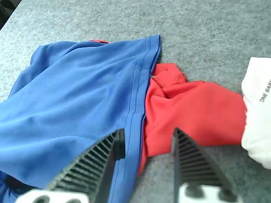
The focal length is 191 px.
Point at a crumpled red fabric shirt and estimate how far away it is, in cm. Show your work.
Position in the image: (195, 110)
Opposite edges: (145, 118), (244, 128)
Span in the image = √((244 - 145)² + (128 - 118)²) = 100 px
Actual span ≈ 8.8 cm
Depth = focal length × actual span / span in the image = 191 × 8.8 / 100 = 16.8 cm
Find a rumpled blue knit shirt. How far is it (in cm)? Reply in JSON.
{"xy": [72, 97], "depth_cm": 22.2}
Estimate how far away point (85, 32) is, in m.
0.311
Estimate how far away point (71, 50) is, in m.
0.251
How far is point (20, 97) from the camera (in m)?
0.234
